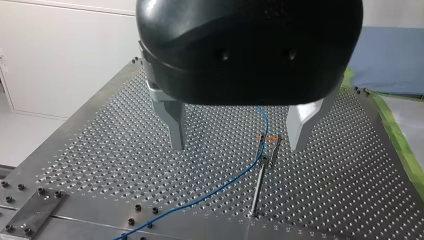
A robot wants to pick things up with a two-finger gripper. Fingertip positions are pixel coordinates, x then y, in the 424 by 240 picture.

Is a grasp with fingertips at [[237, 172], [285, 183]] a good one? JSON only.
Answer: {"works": false, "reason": "misses"}

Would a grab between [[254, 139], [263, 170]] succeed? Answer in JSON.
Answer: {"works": true}

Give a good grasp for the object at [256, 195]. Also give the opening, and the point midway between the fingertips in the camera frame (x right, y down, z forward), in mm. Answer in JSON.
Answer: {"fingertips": [[249, 151], [284, 158]], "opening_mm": 54, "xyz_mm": [78, 38, 460]}

